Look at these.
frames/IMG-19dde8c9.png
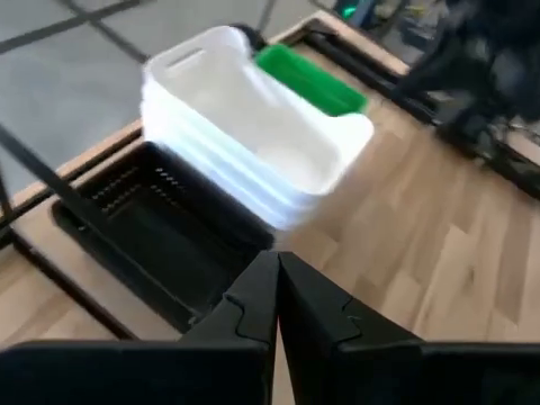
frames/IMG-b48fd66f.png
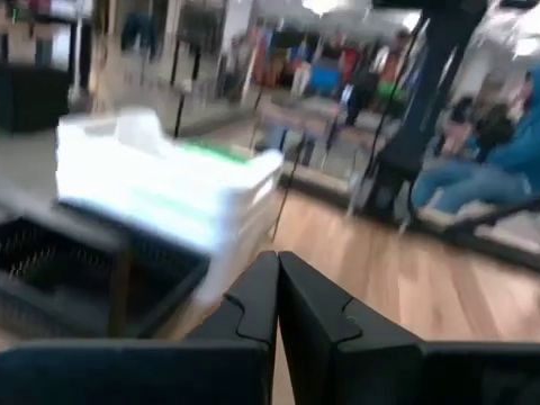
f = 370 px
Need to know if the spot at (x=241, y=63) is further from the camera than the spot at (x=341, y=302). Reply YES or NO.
YES

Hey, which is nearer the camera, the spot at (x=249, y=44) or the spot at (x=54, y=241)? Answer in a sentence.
Between the spot at (x=249, y=44) and the spot at (x=54, y=241), the one that comes first in depth is the spot at (x=54, y=241).

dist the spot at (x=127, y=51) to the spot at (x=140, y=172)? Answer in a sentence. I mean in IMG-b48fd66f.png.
The distance separating the spot at (x=127, y=51) and the spot at (x=140, y=172) is roughly 400.5 centimeters.

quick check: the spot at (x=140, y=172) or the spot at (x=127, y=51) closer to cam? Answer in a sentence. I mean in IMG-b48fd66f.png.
Between the spot at (x=140, y=172) and the spot at (x=127, y=51), the one that comes first in depth is the spot at (x=140, y=172).

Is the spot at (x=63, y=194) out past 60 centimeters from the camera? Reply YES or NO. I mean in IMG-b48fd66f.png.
NO

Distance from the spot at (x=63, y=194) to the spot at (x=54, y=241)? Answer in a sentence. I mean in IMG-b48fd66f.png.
The vector from the spot at (x=54, y=241) to the spot at (x=63, y=194) has a length of 4.8 centimeters.

